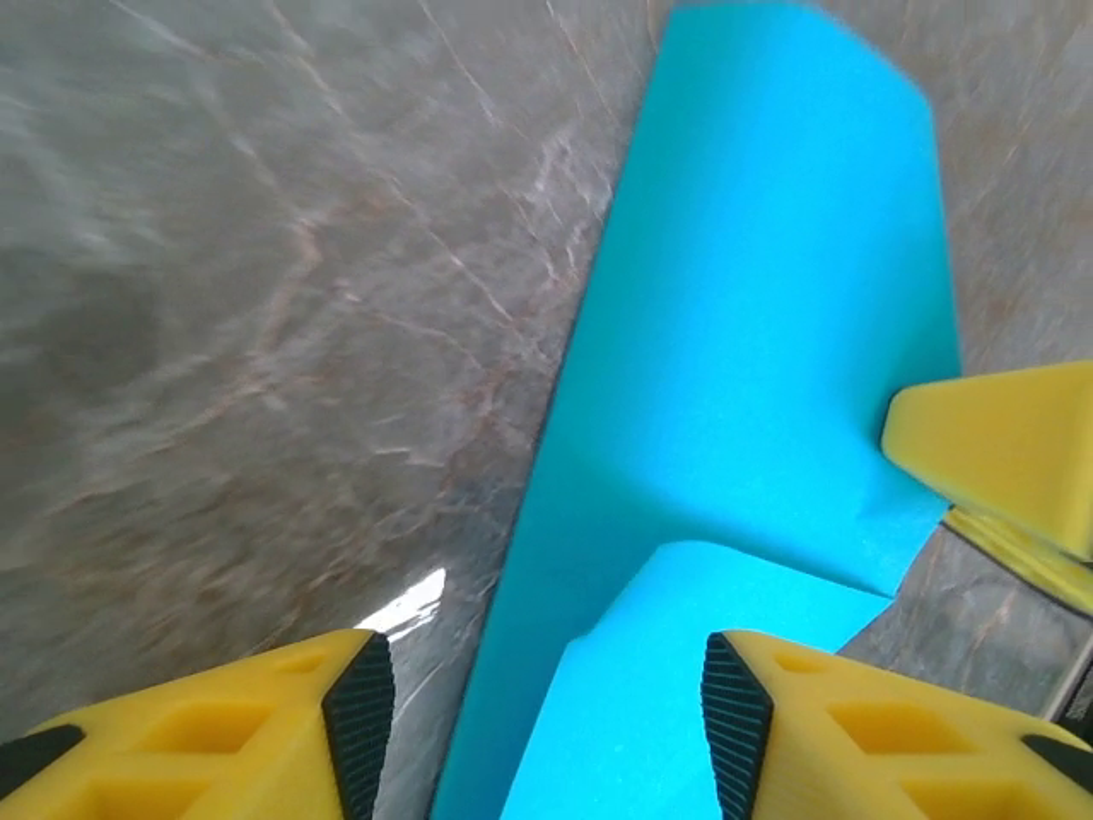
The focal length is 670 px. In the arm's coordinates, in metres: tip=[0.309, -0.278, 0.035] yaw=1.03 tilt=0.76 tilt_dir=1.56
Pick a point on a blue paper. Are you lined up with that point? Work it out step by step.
Blue paper: pixel (769, 294)
Where the gripper would land if lowered vertically: (454, 608)
Error right in the picture ≈ 0.064 m
Error up in the picture ≈ 0.053 m
Picture right, in the arm's axes = (cos(yaw), sin(yaw)) = (cos(1.03), sin(1.03)) = (0.515, 0.857)
Picture up, in the arm's axes = (-sin(yaw), cos(yaw)) = (-0.857, 0.515)
Move = error right × picture right + error up × picture up = 0.064 × (0.515, 0.857) + 0.053 × (-0.857, 0.515) = (-0.012, 0.082) m
New position = tip + move = (0.309, -0.278) + (-0.012, 0.082) = (0.297, -0.196) m
Length of the move = √((-0.012)² + 0.082²) = 0.083 m
Lined up (within 0.02 m)? 0.083 ≥ 0.02, so no
